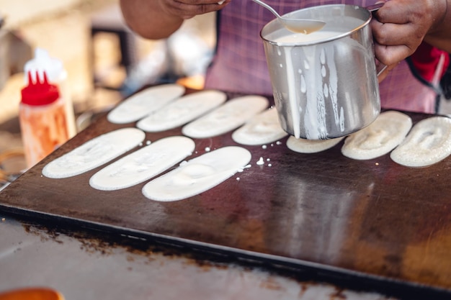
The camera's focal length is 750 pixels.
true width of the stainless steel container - 9.2 cm
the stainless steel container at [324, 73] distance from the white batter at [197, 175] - 15.7 cm
